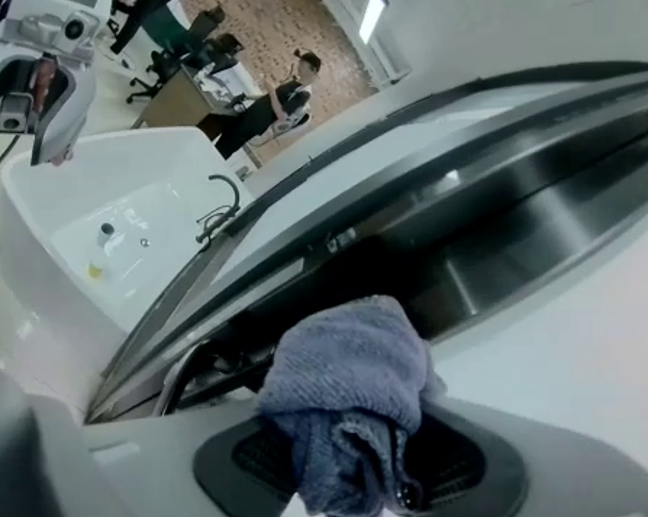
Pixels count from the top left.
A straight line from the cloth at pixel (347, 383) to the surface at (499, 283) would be 10.8 cm long.
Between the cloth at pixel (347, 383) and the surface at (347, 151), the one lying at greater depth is the surface at (347, 151).
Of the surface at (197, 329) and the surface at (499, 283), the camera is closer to the surface at (499, 283).
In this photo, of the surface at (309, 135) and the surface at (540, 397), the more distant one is the surface at (309, 135).
